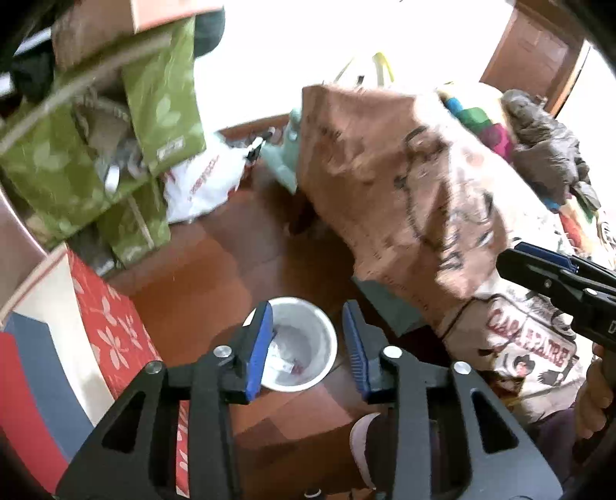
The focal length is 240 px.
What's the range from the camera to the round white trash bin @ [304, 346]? It's about 55.2 centimeters away.
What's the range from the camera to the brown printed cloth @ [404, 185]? It's about 32.0 centimeters away.
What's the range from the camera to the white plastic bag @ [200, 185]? It's about 66.0 centimeters away.
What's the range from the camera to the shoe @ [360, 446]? It's about 41.6 centimeters away.
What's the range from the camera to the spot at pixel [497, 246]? It's about 28.4 centimeters away.
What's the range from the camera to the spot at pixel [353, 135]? It's about 37.5 centimeters away.
